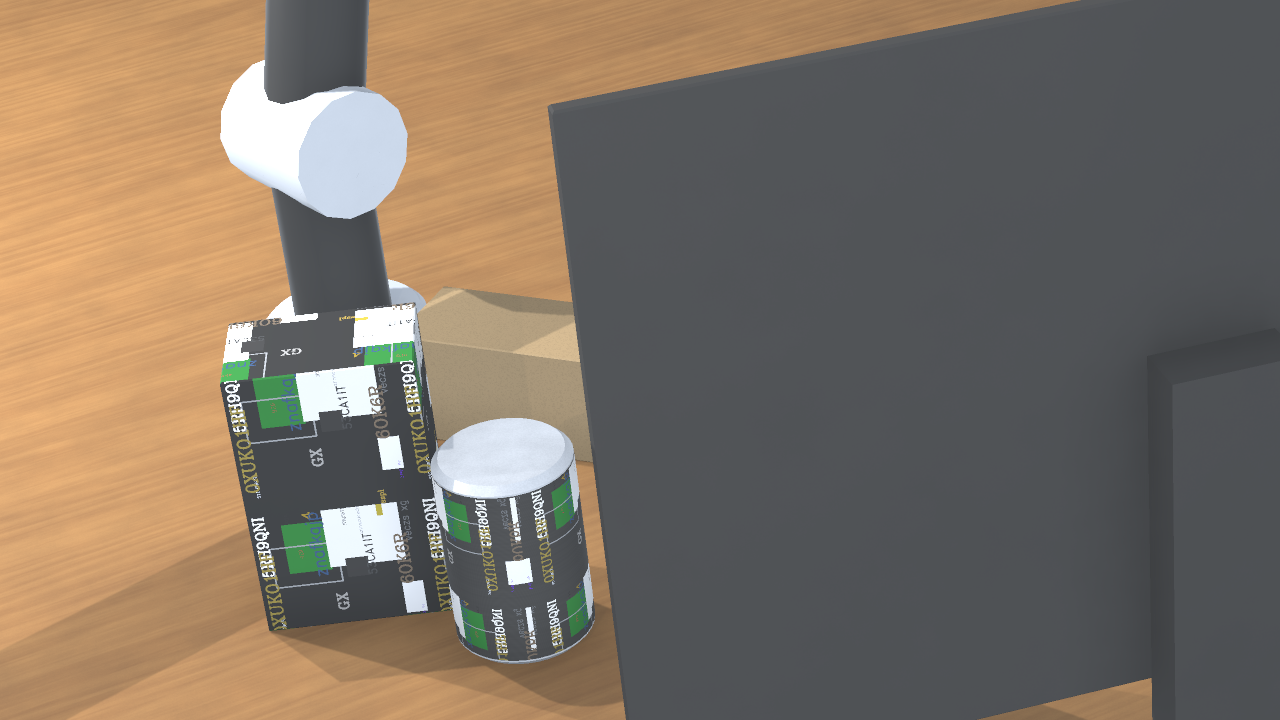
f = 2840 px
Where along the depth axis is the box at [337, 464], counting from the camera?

1.5 m

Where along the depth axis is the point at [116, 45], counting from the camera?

2.3 m

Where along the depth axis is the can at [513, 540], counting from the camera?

1.4 m

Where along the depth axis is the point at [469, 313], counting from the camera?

1.7 m

